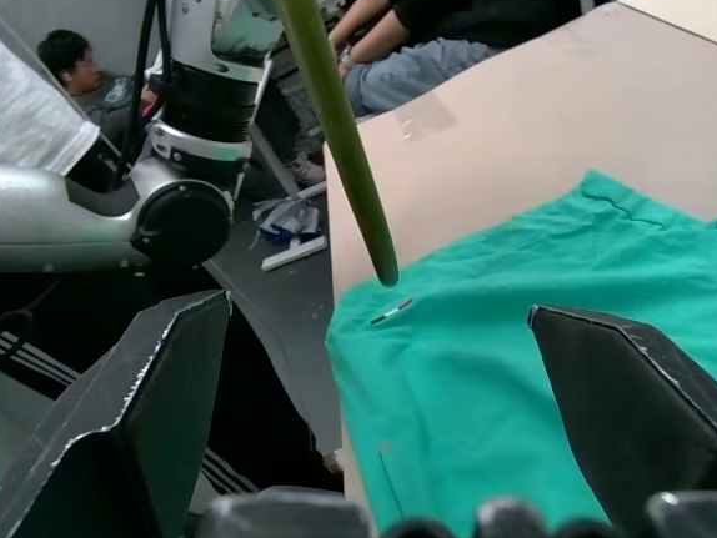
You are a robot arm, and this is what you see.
[INFO] measured depth of the surface at (446, 390): 11 inches.
[INFO] the surface at (405, 462) depth: 10 inches.
[INFO] farther from camera (the surface at (461, 423) vs the surface at (143, 242)): The surface at (143, 242).
[INFO] the surface at (181, 260) camera range: 14 inches.
[INFO] the surface at (119, 261) camera range: 13 inches.
[INFO] distance between the surface at (119, 261) and the surface at (446, 390): 9 inches.
[INFO] the surface at (134, 181) depth from viewpoint: 13 inches.
[INFO] line length the surface at (134, 181) to the surface at (461, 423): 10 inches.
